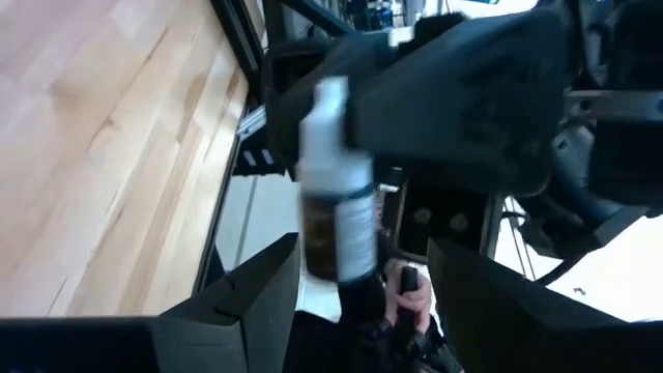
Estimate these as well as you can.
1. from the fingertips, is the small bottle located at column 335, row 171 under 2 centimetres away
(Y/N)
N
